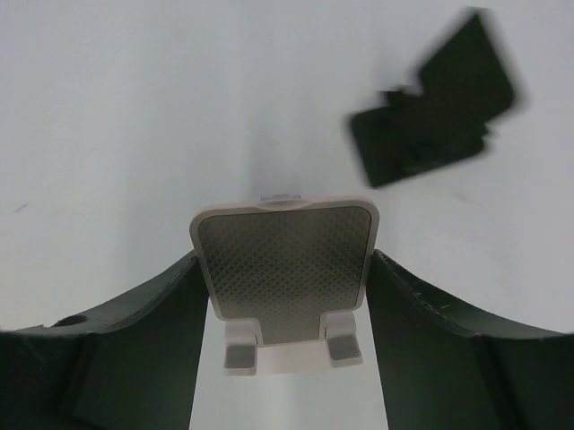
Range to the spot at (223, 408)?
Approximately 10.4 in.
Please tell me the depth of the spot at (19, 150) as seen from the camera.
Approximately 11.8 in.
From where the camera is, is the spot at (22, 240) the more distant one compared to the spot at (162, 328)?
Yes.
